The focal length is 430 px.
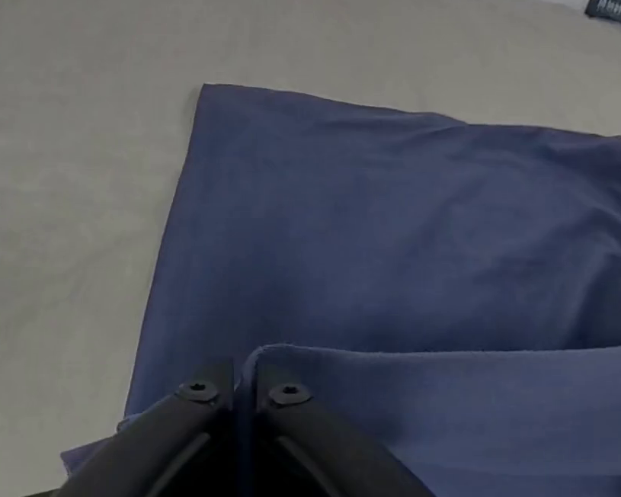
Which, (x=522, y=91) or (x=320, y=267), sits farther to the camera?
(x=522, y=91)

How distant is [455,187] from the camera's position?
33.7 cm

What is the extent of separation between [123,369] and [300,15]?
0.472 metres

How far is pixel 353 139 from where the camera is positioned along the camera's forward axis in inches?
13.82

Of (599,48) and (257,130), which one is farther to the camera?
(599,48)

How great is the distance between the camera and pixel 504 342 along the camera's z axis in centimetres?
25.8

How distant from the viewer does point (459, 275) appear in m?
0.284

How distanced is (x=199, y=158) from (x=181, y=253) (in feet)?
0.282

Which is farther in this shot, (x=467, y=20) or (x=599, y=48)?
(x=599, y=48)

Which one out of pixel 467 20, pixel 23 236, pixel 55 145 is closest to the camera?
pixel 23 236

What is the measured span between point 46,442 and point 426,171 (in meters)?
0.318

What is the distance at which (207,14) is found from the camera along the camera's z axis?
0.466 meters

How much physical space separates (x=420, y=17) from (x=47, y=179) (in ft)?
1.809

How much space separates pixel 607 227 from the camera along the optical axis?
33.3 centimetres

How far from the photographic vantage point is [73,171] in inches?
10.97

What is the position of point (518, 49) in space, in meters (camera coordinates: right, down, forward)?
(0.322, -0.282, 0.560)

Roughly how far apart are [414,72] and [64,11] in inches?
17.40

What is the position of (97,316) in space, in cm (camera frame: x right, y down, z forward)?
(-11.7, 4.2, 22.3)

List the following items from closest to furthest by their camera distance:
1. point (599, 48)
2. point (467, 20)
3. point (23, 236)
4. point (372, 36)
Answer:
point (23, 236)
point (372, 36)
point (467, 20)
point (599, 48)

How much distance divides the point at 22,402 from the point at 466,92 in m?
0.479

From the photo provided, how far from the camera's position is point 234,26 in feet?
1.479

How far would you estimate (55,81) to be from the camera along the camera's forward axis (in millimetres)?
337

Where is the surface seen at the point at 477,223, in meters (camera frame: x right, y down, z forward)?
(0.127, -0.015, 0.316)
